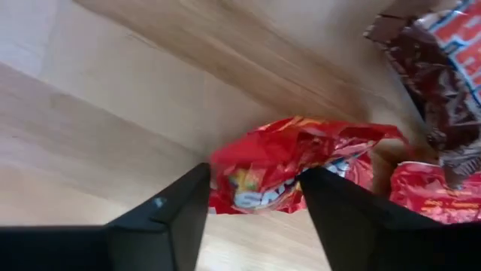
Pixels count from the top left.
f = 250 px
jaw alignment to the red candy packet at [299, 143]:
11 mm to the right, 21 mm up
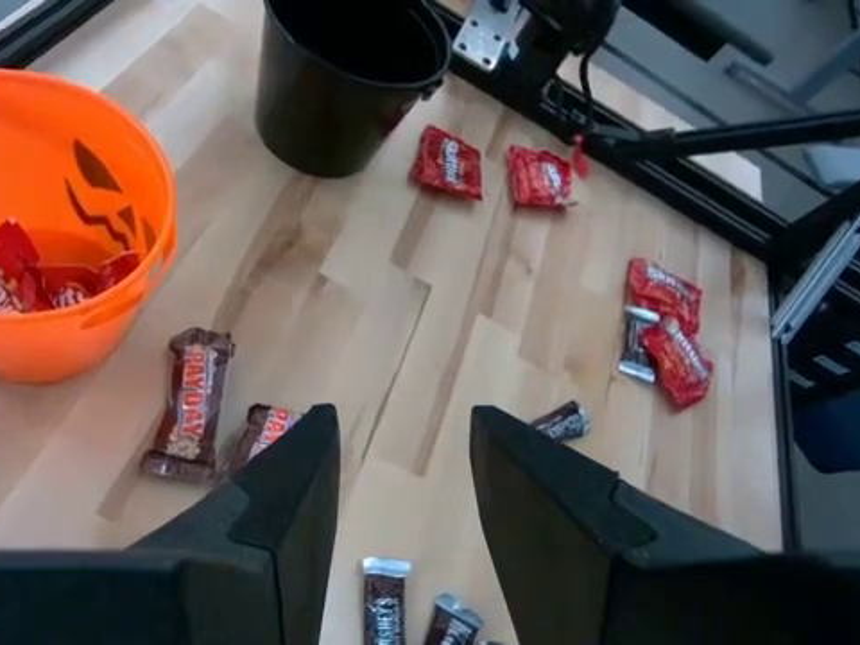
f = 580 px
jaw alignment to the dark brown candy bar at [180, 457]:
112 mm to the left, 129 mm down
